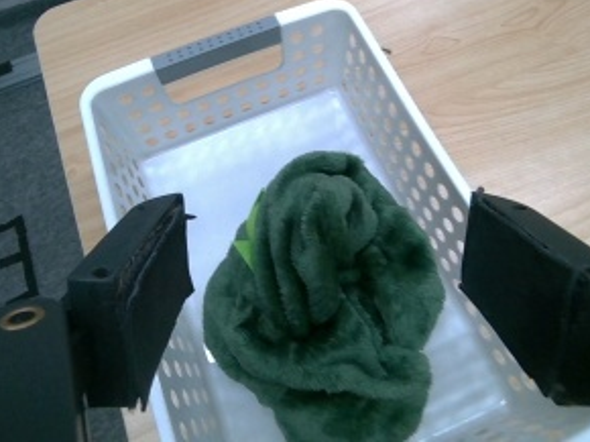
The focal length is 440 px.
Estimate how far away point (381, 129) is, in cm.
27.7
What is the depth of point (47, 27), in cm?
38.3
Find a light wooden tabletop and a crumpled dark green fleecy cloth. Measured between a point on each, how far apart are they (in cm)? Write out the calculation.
Light wooden tabletop: pixel (562, 66), depth ≈ 33.0 cm
Crumpled dark green fleecy cloth: pixel (328, 310), depth ≈ 19.2 cm
Gap in the image plane ≈ 24.2 cm
Depth gap = 33.0 - 19.2 = 13.8 cm
Straight-line distance = √(gap in the image plane² + depth gap²) = √(24.2² + 13.8²) = 27.9 cm
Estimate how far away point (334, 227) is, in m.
0.181
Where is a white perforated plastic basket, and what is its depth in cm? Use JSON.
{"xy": [216, 49], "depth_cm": 26.5}
